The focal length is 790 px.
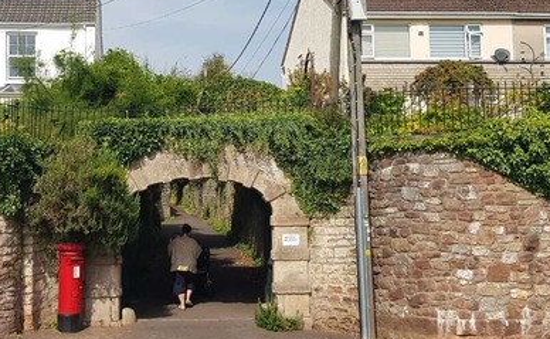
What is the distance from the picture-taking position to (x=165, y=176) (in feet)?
46.4

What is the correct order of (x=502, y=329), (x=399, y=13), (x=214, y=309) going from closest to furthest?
(x=502, y=329)
(x=214, y=309)
(x=399, y=13)

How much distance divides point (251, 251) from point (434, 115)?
1091 cm

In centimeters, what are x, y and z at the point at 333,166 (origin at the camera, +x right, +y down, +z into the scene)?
(103, -5, 1396)

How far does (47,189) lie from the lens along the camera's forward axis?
12.8 metres

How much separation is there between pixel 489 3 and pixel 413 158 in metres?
18.6

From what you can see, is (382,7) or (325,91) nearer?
(325,91)

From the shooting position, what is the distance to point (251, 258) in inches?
911

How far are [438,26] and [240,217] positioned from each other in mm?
10213

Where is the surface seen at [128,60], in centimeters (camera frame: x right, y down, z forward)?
(-319, -237, 1704)

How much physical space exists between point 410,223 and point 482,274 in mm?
1390

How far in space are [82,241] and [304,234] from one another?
3.86m

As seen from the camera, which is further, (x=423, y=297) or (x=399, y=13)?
(x=399, y=13)

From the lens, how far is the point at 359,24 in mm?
13264

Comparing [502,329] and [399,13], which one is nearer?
[502,329]

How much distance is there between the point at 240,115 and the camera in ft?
47.5

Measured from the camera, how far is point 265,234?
19037 millimetres

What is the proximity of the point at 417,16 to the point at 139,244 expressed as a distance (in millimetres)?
14222

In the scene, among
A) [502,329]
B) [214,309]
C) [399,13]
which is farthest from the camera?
[399,13]

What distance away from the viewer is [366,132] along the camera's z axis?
1404 cm

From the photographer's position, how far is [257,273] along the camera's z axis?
20789 millimetres

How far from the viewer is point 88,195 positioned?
12.8 m

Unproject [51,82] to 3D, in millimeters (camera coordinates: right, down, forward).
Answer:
(-4798, -1856, 16801)
